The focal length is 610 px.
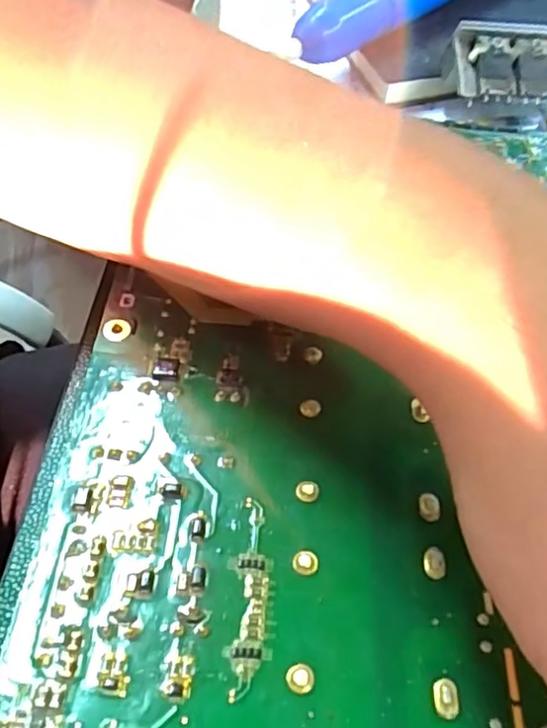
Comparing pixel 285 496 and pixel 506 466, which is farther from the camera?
pixel 285 496

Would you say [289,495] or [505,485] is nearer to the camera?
[505,485]

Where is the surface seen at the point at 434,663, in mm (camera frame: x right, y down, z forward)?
(34, 63, 125)

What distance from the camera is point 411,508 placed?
147mm

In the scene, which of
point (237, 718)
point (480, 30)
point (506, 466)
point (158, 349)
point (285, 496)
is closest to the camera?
point (506, 466)

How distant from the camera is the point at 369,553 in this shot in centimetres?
13.8

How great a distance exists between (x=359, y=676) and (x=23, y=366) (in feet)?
1.289

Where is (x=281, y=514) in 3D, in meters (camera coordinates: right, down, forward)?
(0.002, 0.036, 0.143)

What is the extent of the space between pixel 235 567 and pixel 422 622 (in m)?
0.043

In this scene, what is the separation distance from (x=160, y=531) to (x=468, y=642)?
0.072m

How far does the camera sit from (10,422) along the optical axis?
1.363 feet

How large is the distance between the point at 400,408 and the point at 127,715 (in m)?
0.096

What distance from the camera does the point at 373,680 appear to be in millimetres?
122

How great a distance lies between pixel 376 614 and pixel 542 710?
3.8 centimetres

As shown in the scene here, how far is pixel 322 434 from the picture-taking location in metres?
0.157

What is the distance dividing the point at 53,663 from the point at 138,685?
1.7cm

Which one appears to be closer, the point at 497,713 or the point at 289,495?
the point at 497,713

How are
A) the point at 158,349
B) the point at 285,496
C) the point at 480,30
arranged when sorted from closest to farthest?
the point at 285,496
the point at 158,349
the point at 480,30

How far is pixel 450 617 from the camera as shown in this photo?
0.130m

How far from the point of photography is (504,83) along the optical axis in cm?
26.8

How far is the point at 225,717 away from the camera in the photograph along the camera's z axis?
11.7 cm

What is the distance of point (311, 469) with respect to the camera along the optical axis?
150 millimetres

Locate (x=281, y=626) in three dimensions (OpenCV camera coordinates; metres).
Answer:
(0.002, 0.056, 0.127)
